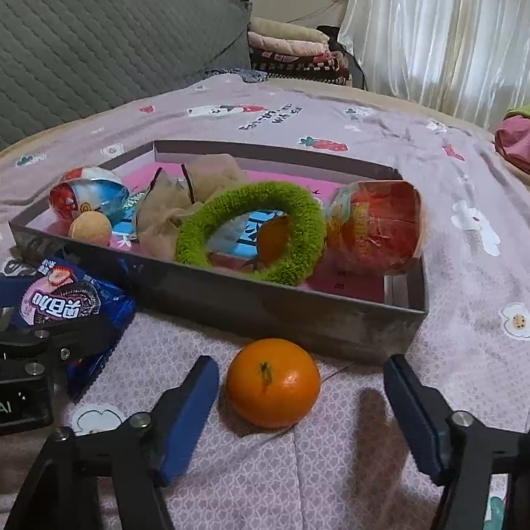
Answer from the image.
(1) Does the orange seen at (271, 381) measure over 1.6 cm across? Return JSON.
Solution: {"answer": true}
(2) The orange seen at (271, 381) needs to end up where the cardboard tray seen at (333, 324) is; how far left/right, up/down and forward/back should it go by the camera's axes? Report lengths in centimetres. Use signs: + is right and up and forward. Return JSON.
Solution: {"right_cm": 2.4, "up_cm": 1.7, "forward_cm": 2.7}
